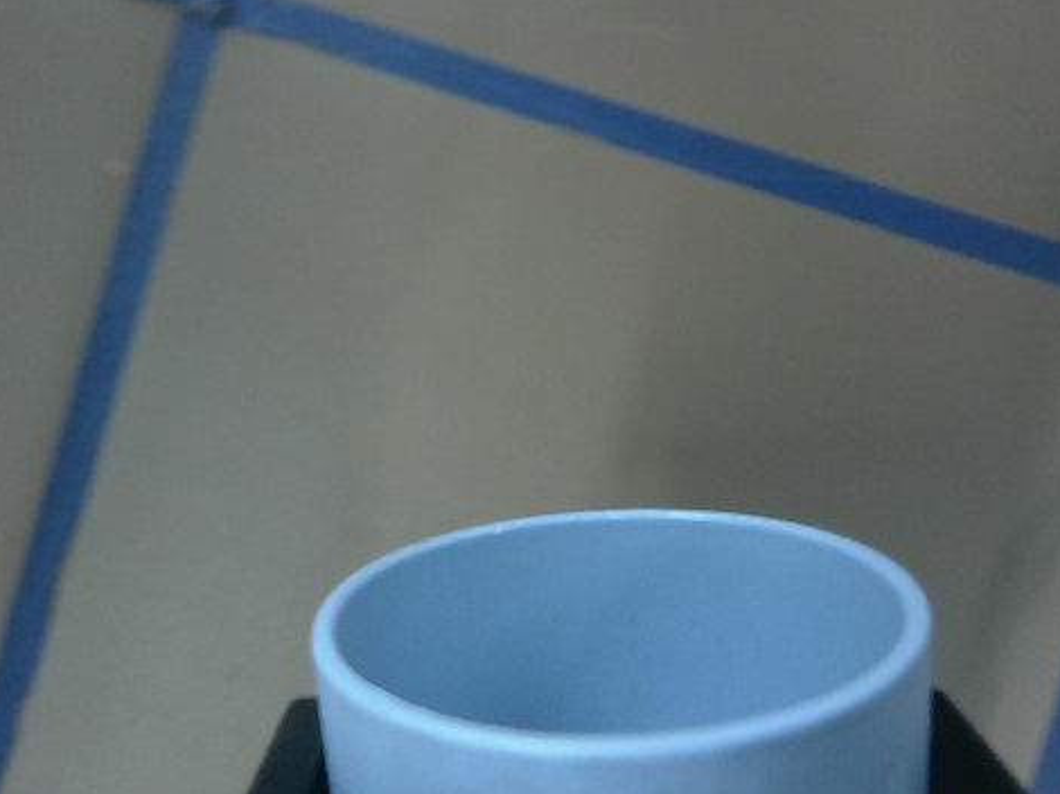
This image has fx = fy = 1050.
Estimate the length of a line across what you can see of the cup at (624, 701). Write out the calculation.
Real size ≈ 7.6 cm
Edge pixels: (319, 701), (930, 701)
Size in pixels = 930 − 319 = 611 px
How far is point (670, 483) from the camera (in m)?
0.247
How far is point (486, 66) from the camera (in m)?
0.242
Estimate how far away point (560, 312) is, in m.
0.245
